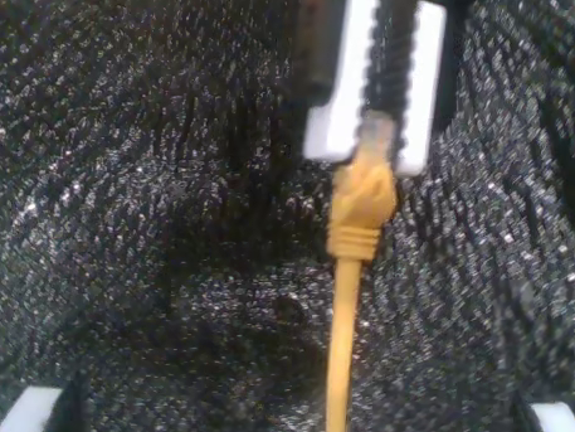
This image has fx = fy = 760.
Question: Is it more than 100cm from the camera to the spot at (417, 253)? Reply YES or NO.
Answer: NO

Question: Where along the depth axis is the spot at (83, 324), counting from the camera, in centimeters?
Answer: 42.5cm

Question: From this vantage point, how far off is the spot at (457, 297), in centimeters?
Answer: 45.1cm

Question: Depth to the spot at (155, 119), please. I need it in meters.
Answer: 0.453m

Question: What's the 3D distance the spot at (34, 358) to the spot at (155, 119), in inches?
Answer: 5.9in

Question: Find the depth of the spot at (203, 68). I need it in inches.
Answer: 18.2in

